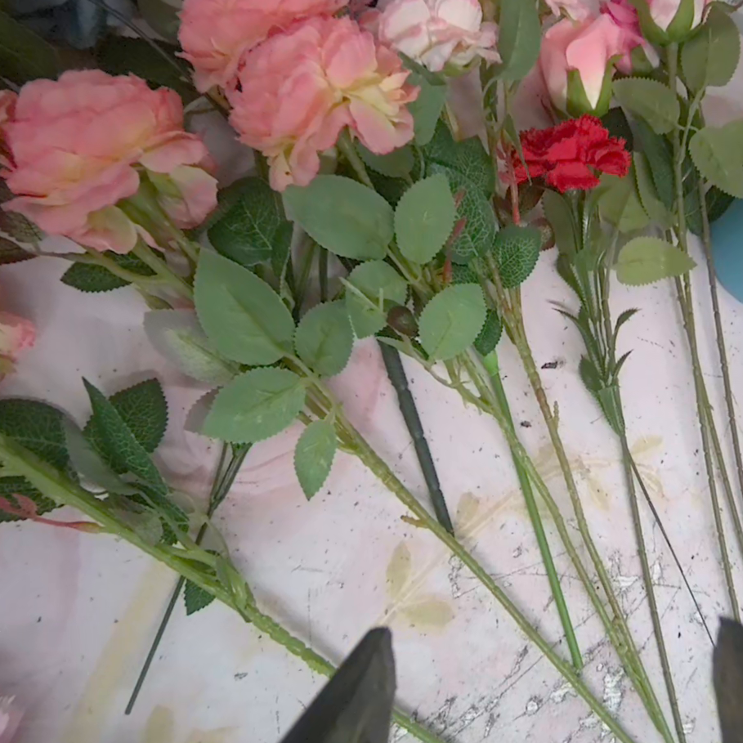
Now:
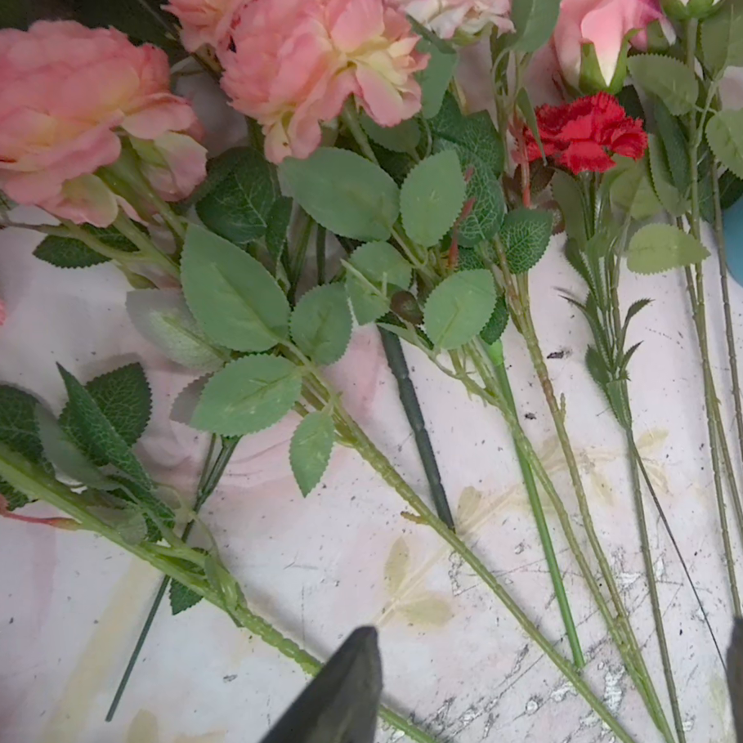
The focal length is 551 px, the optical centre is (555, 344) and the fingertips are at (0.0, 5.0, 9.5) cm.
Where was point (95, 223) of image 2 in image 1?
[116, 250]
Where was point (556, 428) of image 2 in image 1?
[550, 435]
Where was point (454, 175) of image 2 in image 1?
[445, 197]
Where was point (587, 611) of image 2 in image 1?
[585, 614]
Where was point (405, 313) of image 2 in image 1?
[401, 326]
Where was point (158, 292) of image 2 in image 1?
[173, 312]
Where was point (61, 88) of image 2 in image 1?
[87, 130]
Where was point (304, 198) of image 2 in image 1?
[306, 222]
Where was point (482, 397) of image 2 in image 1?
[477, 405]
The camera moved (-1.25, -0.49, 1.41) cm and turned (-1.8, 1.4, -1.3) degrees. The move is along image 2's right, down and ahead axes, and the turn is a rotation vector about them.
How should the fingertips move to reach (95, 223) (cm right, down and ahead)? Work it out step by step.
Match in image 1: (116, 250)
Lens distortion: small
With the camera's turn undone = (116, 250) rotated by (1.8, -1.4, 1.3) degrees = (93, 220)
Parallax in y = 220 - 223 = -3 px, too small to triangulate
Depth ≈ 20.8 cm
Right of the camera ≈ -17.4 cm
Down from the camera ≈ -4.3 cm
From the fingertips = (right, down, depth) - fingertips = (-17.4, -4.3, 20.8) - (0.0, 5.0, 9.5) = (-17.4, -9.3, 11.3) cm
Would the fingertips close on that exact spot? no
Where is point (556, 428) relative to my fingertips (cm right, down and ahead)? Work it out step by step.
Match in image 1: (550, 435)
Lens distortion: small
With the camera's turn undone = (550, 435) rotated by (1.8, -1.4, 1.3) degrees = (535, 417)
Parallax in x = 535 - 556 = -21 px
Pixels from centre = 535 - 555 = -20 px
Depth = (focal length × move right - pixels from centre × move ahead) / parallax = (551 × (-1.25) - (-20) × 1.41) / (-21) = (-688.75 - (-28.2)) / (-21) = -660.55 / (-21) = 31.5 cm
Right of the camera ≈ 0.1 cm
Down from the camera ≈ 4.5 cm
From the fingertips = (right, down, depth) - fingertips = (0.1, 4.5, 31.5) - (0.0, 5.0, 9.5) = (0.1, -0.5, 22.0) cm
Would the fingertips close on that exact spot? no
